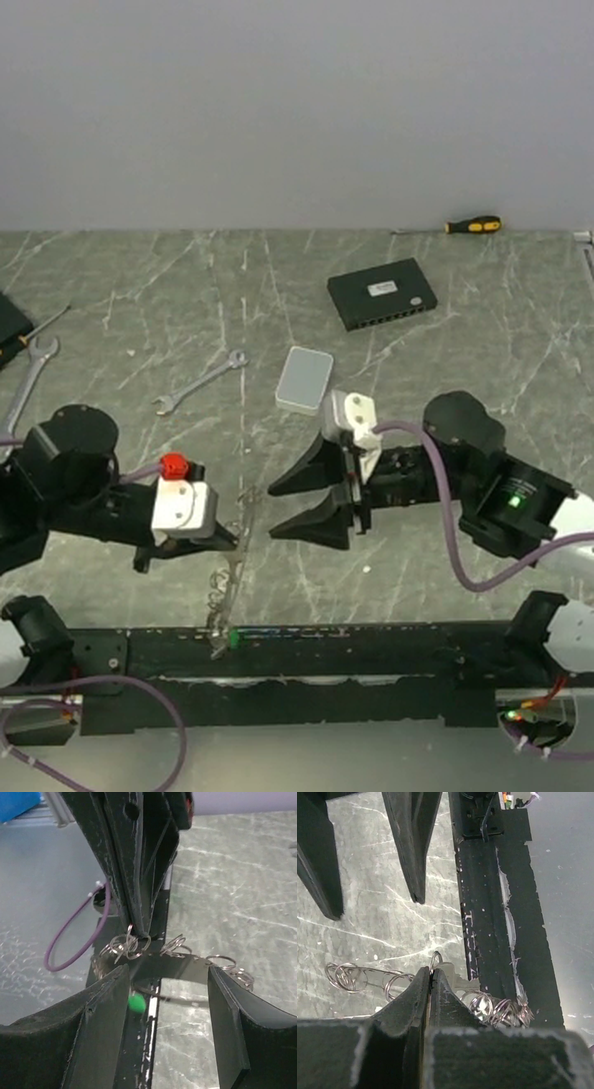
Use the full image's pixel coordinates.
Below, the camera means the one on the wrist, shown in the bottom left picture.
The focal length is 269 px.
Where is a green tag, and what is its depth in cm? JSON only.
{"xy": [137, 1003], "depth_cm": 40.3}
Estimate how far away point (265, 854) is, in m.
0.556
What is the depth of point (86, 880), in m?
0.559
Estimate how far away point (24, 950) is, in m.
0.477
